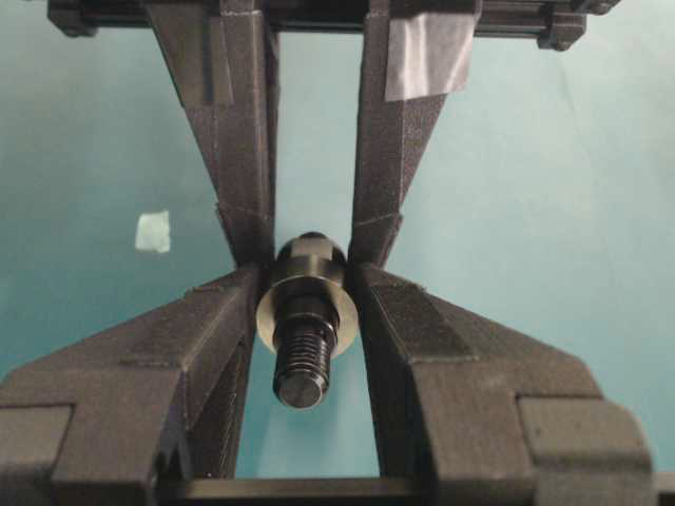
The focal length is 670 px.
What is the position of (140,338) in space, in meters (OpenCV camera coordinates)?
(-0.025, 0.012, 0.093)

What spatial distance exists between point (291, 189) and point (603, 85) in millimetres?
148

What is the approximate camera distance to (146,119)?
0.223m

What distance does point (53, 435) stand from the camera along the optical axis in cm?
6.9

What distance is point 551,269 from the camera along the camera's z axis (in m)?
0.227

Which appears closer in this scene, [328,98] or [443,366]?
[443,366]

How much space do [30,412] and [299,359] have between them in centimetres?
6.3

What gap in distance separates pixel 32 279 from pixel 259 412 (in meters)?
0.074

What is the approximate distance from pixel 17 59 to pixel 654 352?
233 mm

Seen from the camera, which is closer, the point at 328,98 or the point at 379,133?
the point at 379,133

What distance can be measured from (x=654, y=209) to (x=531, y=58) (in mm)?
80

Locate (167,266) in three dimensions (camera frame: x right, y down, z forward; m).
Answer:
(-0.047, 0.005, 0.198)

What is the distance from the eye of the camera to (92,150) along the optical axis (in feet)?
0.697

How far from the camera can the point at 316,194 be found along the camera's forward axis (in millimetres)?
221

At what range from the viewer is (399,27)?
100mm

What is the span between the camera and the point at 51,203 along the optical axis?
201mm

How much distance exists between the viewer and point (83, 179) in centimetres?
20.7

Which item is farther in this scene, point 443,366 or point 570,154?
point 570,154

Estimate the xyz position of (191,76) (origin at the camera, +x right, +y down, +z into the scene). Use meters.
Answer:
(-0.021, -0.027, 0.103)

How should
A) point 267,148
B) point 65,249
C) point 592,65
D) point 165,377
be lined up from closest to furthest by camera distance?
point 165,377
point 267,148
point 65,249
point 592,65

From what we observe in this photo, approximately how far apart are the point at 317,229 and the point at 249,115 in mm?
109

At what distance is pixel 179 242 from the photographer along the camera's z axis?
0.664ft

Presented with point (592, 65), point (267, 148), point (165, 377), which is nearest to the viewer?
point (165, 377)
